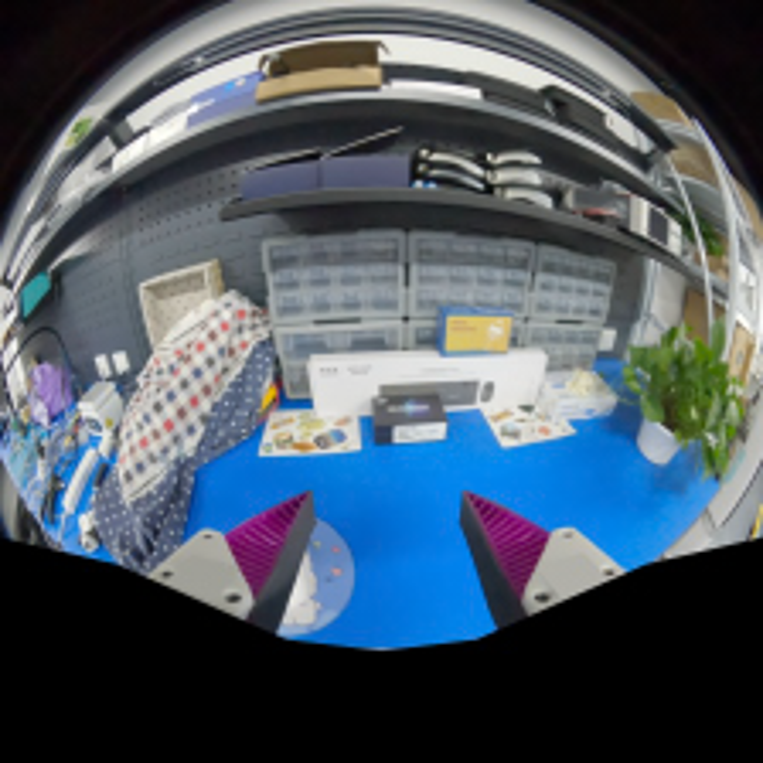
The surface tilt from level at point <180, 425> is 81°.
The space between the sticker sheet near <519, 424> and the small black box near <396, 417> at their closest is 12.0 cm.
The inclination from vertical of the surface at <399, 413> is 86°.
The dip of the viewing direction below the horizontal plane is 32°.
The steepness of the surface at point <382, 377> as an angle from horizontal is 87°.
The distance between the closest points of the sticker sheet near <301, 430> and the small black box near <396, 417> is 3.4 cm.
